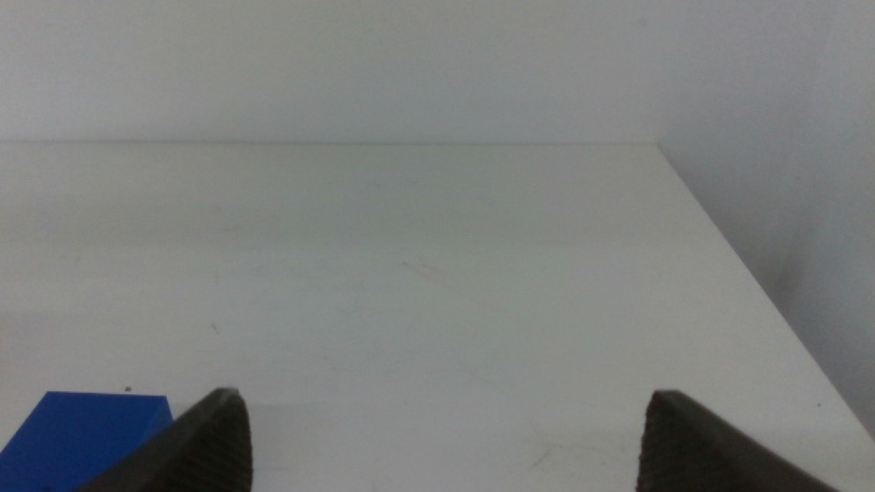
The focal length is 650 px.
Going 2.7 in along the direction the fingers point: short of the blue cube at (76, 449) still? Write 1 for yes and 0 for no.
1
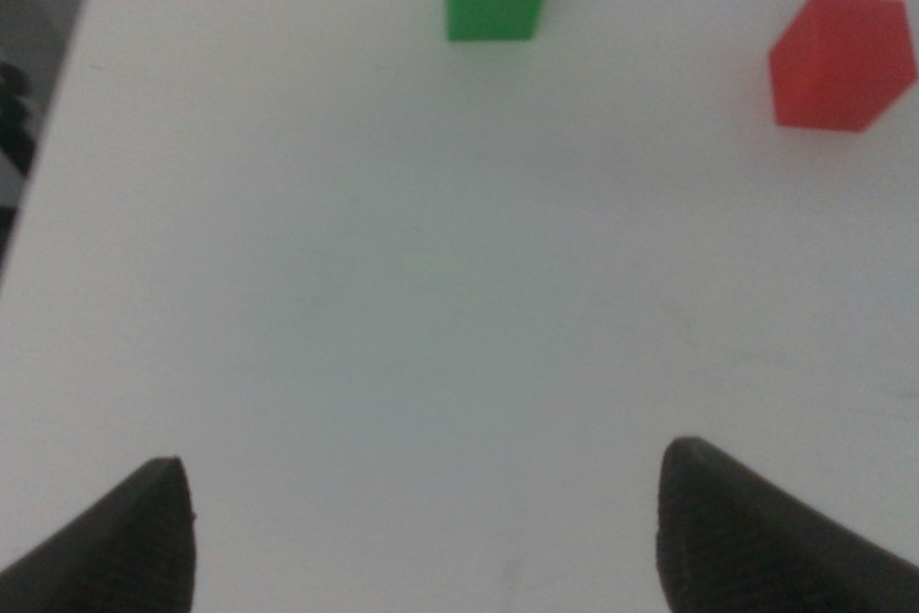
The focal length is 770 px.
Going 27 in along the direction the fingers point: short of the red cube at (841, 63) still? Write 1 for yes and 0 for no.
0
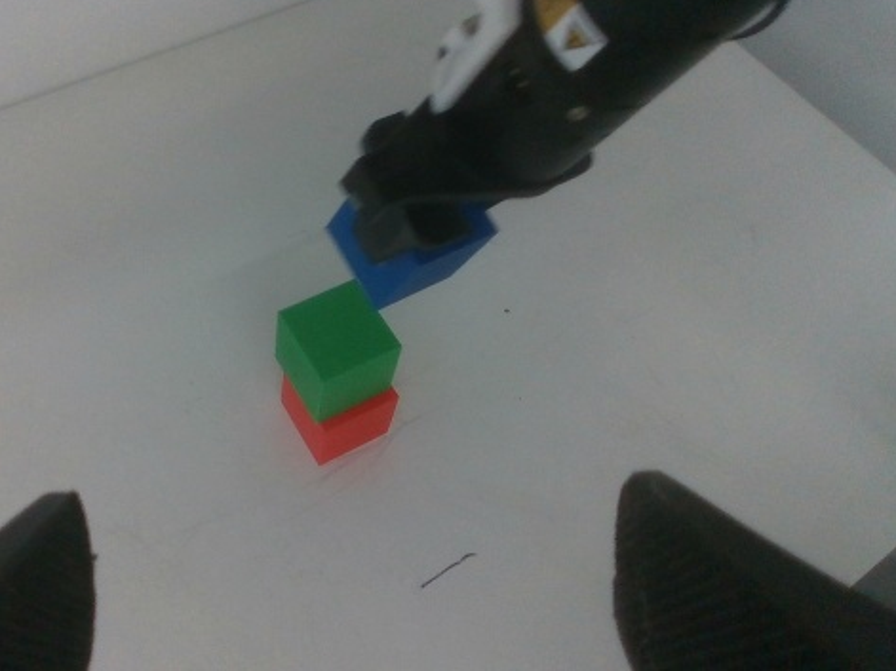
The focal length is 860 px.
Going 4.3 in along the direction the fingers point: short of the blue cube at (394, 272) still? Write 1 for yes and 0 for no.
1
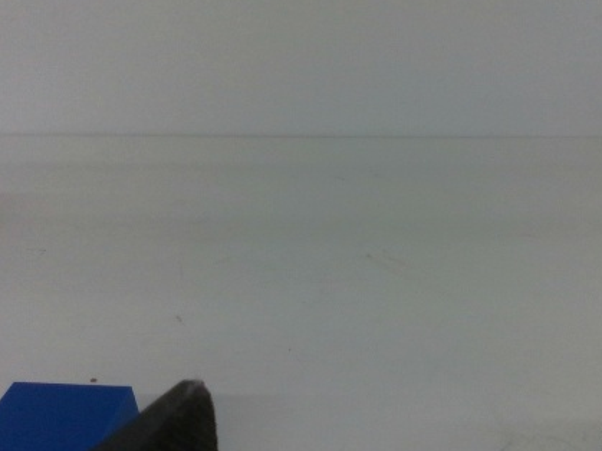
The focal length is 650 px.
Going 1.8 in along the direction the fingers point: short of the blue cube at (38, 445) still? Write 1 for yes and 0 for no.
1
